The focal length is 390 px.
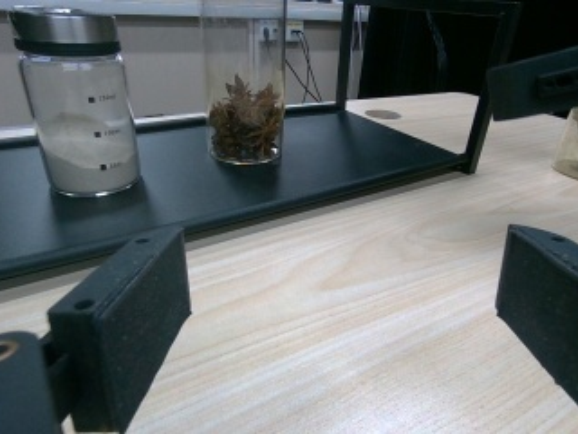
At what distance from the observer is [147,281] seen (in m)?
0.078

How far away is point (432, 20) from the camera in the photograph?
138.0cm

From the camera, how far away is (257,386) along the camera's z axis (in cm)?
15.0

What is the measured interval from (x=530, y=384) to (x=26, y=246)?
0.812ft

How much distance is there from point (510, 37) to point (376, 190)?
0.503ft

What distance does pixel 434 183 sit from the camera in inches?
12.72

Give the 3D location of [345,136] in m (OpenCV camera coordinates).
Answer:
(0.058, -0.082, 0.397)

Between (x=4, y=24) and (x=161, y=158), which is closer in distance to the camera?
(x=161, y=158)

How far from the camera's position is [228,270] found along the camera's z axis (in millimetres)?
213

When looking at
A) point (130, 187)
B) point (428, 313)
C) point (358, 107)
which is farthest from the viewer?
point (358, 107)

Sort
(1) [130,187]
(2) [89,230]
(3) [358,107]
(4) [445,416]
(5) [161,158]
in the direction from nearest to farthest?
(4) [445,416] → (2) [89,230] → (1) [130,187] → (5) [161,158] → (3) [358,107]

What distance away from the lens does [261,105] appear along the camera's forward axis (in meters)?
0.303

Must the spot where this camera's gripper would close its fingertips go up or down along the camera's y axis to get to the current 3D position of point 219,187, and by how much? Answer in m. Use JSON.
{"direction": "up", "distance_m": 0.029}

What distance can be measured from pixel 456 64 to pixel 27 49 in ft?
4.693

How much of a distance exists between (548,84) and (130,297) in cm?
16.5

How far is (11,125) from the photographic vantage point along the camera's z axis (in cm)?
139.3

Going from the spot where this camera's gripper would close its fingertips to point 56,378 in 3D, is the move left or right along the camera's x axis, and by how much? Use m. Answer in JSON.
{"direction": "left", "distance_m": 0.052}

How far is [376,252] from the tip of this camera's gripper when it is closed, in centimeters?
12.5

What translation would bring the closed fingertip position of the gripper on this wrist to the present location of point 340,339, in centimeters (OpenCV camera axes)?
(0.6, 4.6, 5.9)

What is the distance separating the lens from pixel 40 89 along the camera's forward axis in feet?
0.759

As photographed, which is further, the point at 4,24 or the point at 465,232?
the point at 4,24

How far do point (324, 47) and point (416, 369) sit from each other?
5.725 ft

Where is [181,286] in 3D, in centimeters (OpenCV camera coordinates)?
(-2.6, 1.7, 9.7)

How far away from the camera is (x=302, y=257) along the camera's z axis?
225mm

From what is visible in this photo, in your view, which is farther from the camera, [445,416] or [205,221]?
[205,221]

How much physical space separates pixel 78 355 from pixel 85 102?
21.0 cm

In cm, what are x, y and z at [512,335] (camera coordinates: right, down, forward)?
(10.1, 5.4, 17.1)
